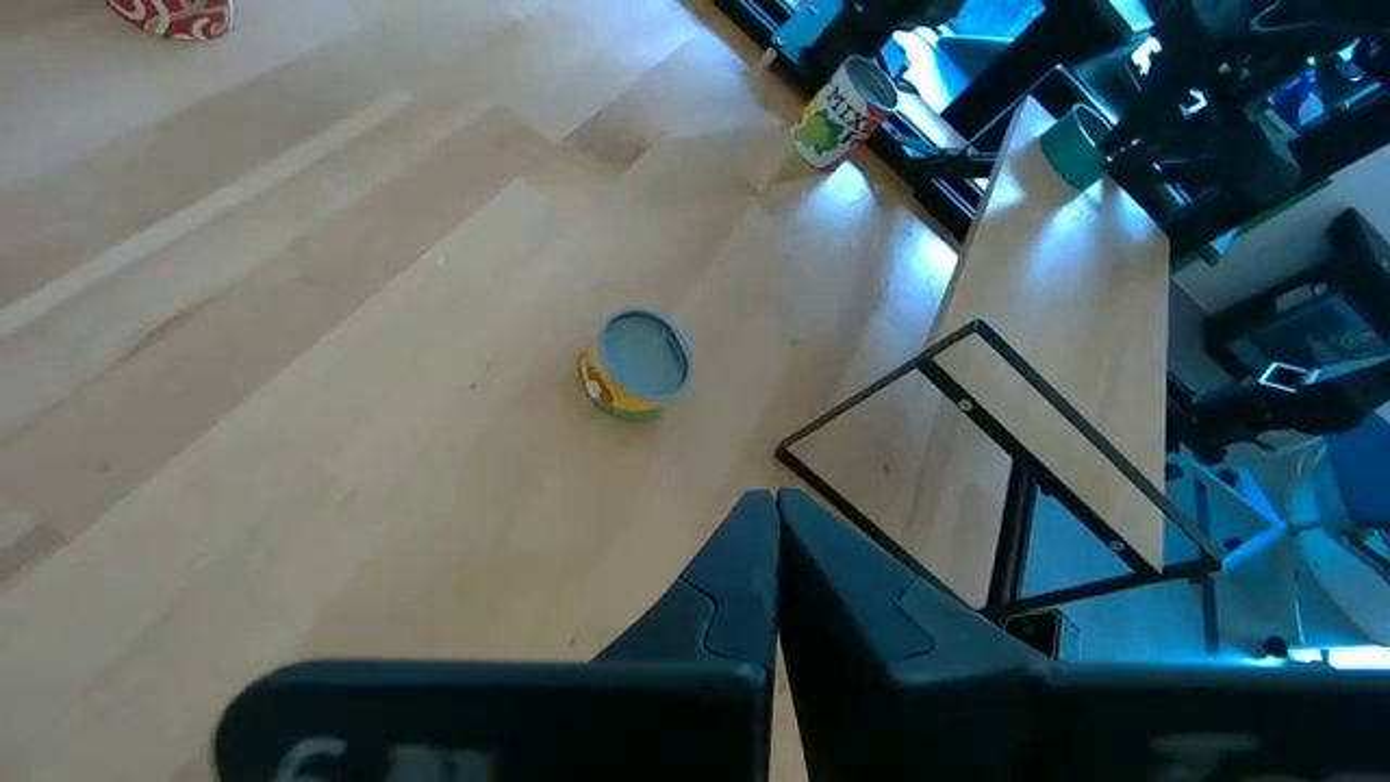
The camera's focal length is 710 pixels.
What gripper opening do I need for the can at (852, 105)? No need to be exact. Roughly 6 cm.
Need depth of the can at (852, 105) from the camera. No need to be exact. 62 cm.
